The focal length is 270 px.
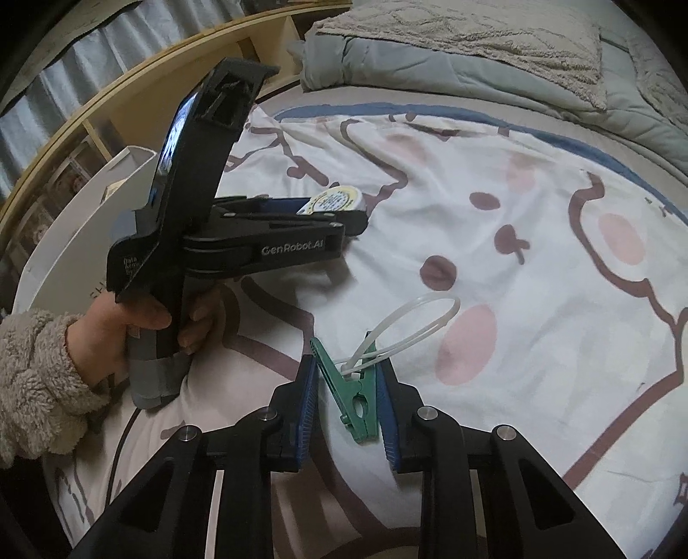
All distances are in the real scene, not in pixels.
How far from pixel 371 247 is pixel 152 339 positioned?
15.6 centimetres

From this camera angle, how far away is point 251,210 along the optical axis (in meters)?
0.194

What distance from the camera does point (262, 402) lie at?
0.131 meters

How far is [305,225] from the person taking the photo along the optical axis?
0.135 meters

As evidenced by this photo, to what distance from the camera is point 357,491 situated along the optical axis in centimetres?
9.6

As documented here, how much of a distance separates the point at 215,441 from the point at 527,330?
0.484 ft

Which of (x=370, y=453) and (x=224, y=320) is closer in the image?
(x=370, y=453)

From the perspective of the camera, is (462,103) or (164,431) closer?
(164,431)

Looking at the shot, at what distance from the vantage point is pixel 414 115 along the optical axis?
9.46 inches

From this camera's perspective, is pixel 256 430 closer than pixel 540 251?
Yes

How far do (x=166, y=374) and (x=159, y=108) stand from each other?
0.942 meters

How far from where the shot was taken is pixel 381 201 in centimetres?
20.6

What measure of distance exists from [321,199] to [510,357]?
18.6 centimetres

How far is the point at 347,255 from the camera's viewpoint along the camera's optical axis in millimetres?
181

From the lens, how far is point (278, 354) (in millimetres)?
147

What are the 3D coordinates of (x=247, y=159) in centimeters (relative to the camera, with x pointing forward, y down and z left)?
(34.3, -20.6, 15.0)

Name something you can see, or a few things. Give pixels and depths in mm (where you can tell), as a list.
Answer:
- fluffy sleeve [39, 379]
- white box [86, 215]
- green clothespin [351, 387]: 112 mm

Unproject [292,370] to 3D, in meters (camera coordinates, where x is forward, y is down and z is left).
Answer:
(0.138, 0.041, 0.029)
